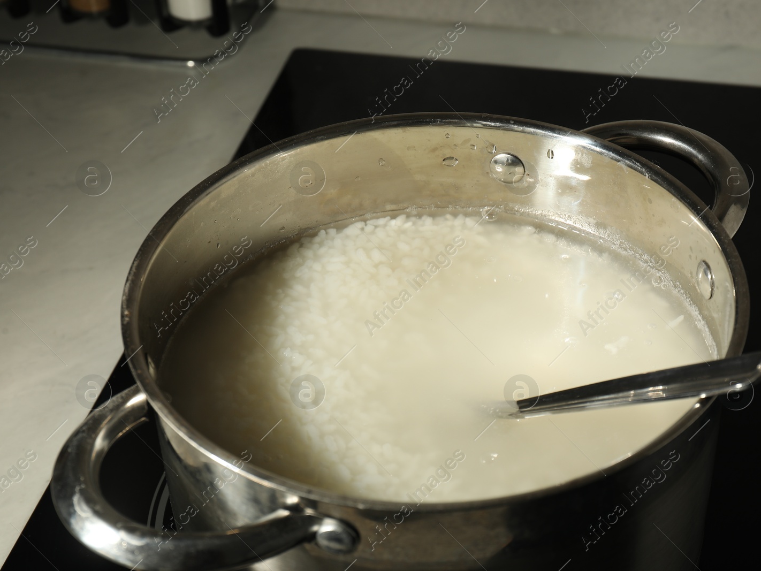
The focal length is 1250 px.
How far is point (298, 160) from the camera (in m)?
0.572
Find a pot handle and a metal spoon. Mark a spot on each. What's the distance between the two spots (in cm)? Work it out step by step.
Pot handle: pixel (693, 154), depth ≈ 54.5 cm
Metal spoon: pixel (653, 387), depth ≈ 46.1 cm
Difference in the image plane ≈ 10.0 cm
Depth difference = 54.5 - 46.1 = 8.4 cm
Total distance = sqrt(difference in the image plane^2 + depth difference^2) = sqrt(10.0^2 + 8.4^2) = 13.1 cm
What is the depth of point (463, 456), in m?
0.503
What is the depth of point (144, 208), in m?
0.767
